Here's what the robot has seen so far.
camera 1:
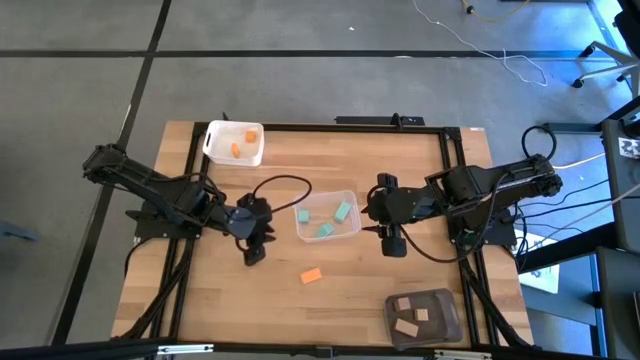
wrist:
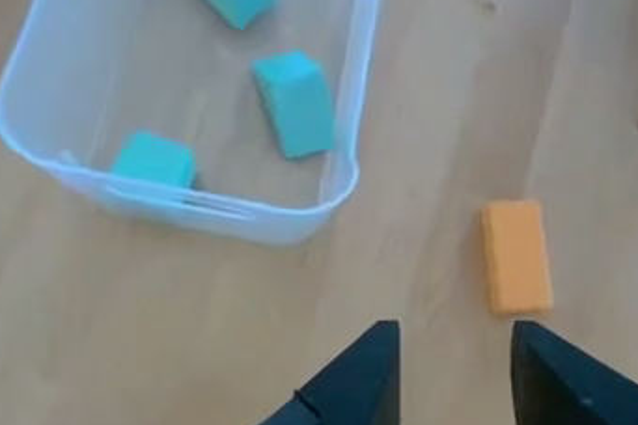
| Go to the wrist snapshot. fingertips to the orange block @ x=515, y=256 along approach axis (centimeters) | 21.4 |
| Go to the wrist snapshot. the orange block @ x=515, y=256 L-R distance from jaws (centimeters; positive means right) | +5.5 |
